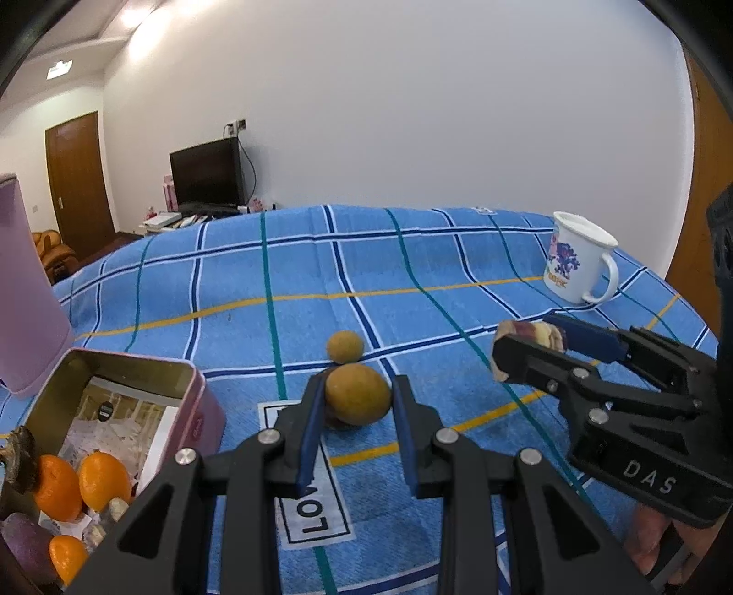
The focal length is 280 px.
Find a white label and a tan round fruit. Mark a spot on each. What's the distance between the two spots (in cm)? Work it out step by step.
White label: pixel (316, 519), depth: about 11.3 cm
Tan round fruit: pixel (360, 397), depth: about 10.7 cm
Offset in the image plane: about 7.5 cm
Depth offset = 11.3 - 10.7 = 0.6 cm
Total distance = sqrt(offset in the image plane^2 + depth offset^2) = sqrt(7.5^2 + 0.6^2) = 7.5 cm
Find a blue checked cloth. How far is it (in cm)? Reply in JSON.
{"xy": [332, 269], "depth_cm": 29.3}
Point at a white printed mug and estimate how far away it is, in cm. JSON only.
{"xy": [581, 246], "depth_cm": 24.4}
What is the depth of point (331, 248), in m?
0.302
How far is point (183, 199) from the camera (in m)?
1.662
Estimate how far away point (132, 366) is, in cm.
14.3
